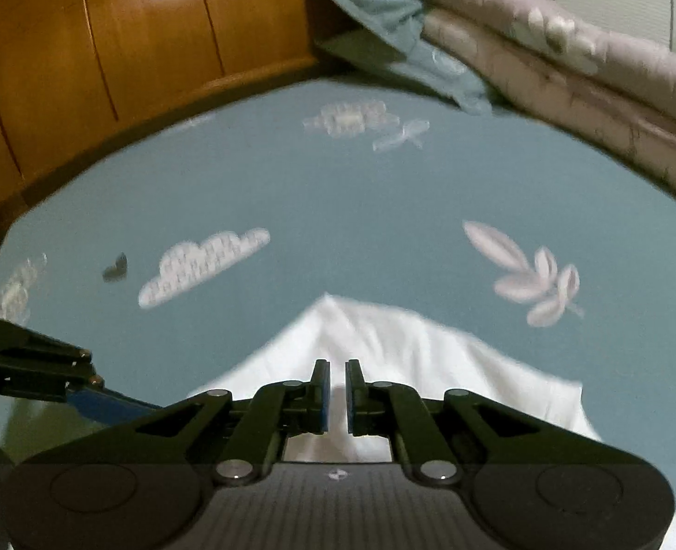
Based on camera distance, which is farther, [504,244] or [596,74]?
[596,74]

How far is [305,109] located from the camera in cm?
59.2

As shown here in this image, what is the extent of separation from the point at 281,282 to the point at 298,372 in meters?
0.092

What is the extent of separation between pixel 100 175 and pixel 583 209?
31.29 inches

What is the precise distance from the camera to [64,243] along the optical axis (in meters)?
0.390

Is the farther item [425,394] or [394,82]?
[394,82]

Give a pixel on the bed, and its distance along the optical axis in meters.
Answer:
[349,202], 0.340 meters

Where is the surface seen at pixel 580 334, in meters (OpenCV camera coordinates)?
(0.168, 0.039, 0.194)

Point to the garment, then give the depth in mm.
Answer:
(395, 341), 199 mm

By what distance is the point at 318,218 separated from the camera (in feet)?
1.069

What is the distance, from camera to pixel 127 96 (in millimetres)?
565

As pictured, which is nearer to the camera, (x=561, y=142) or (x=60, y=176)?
(x=561, y=142)

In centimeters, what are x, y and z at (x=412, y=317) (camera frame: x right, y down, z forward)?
(4.6, 2.6, 20.9)

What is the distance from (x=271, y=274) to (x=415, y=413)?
214mm

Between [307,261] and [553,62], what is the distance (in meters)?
0.519

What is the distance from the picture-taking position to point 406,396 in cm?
9.1

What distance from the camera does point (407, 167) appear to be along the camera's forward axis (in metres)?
0.379

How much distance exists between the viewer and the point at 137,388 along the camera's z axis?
21.0 centimetres

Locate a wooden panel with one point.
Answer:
(99, 39)

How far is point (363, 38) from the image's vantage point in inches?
24.98
